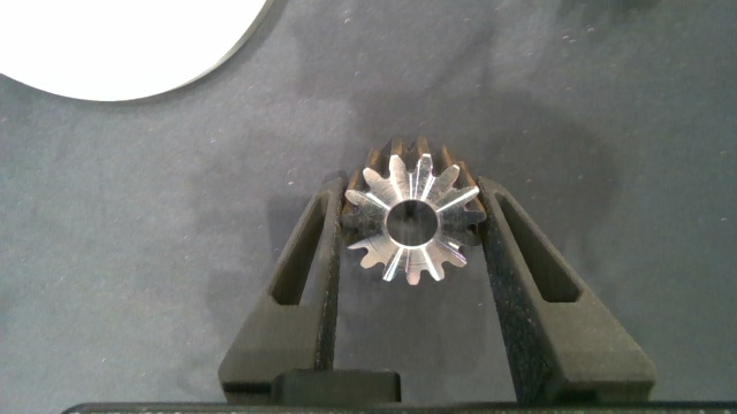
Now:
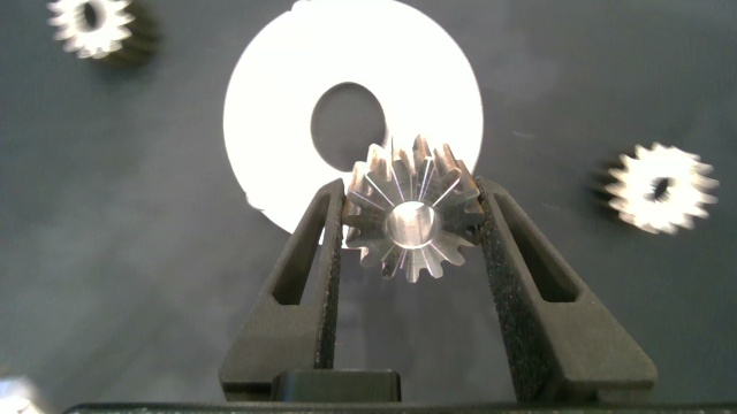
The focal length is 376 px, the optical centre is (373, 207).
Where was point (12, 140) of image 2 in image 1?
out of view
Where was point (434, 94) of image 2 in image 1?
out of view
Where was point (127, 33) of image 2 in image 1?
out of view
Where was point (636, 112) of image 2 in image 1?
out of view
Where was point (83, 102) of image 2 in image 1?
out of view
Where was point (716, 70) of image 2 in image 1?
out of view
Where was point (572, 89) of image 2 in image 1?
out of view
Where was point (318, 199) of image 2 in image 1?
on the gripper
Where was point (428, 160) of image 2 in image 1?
moved
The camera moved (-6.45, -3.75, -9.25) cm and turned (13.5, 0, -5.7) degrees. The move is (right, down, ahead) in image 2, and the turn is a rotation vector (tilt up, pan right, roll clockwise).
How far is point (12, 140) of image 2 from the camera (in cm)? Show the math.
Match in image 1: out of view, so can't triangulate
Depth ≈ 24.1 cm
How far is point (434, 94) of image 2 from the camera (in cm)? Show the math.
Match in image 1: out of view, so can't triangulate
Depth ≈ 20.0 cm
